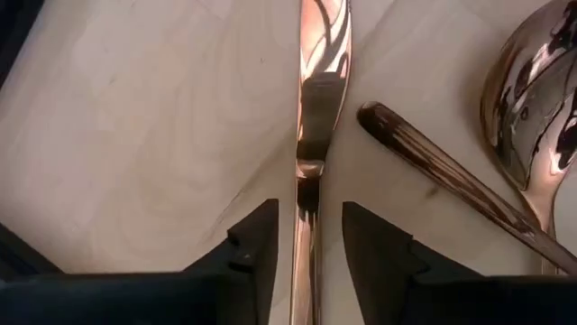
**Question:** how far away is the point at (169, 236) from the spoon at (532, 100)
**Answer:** 151 mm

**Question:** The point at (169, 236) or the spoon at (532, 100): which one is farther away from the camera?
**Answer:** The point at (169, 236)

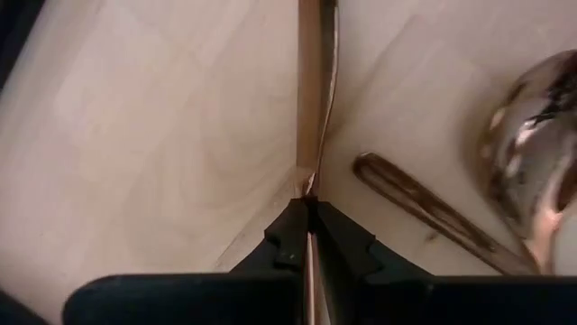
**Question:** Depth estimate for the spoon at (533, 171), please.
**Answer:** 92 mm

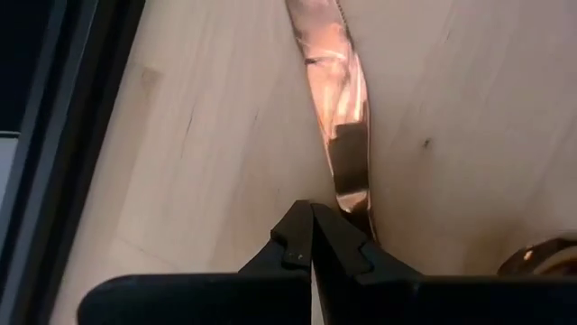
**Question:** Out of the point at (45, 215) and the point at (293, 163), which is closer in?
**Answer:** The point at (293, 163)

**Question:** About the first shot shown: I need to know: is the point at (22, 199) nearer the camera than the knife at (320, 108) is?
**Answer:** No

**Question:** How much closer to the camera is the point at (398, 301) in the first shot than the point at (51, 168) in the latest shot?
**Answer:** 47 mm

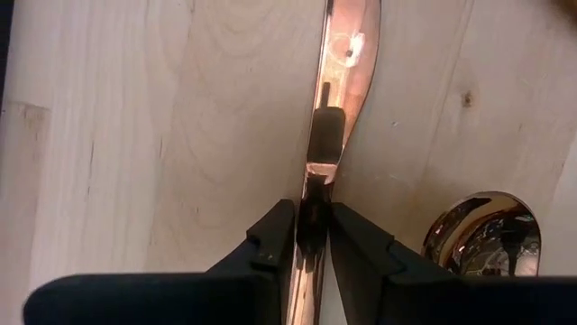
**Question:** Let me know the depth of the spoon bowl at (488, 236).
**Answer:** 85 mm

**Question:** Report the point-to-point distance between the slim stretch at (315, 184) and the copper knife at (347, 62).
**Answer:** 40 mm

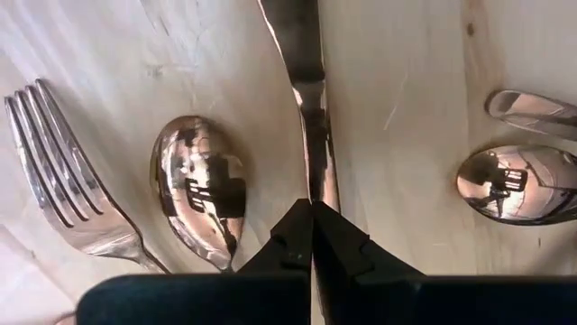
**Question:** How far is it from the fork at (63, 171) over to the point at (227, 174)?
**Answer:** 55 mm

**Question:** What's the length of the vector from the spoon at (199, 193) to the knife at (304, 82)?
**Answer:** 52 mm

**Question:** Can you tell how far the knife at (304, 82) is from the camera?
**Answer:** 97 mm

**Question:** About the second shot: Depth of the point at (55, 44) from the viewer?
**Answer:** 113 mm

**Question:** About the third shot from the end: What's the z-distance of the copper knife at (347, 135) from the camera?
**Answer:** 92 mm

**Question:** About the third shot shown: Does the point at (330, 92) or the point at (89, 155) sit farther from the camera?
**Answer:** The point at (89, 155)

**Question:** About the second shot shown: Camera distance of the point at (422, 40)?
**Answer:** 99 mm

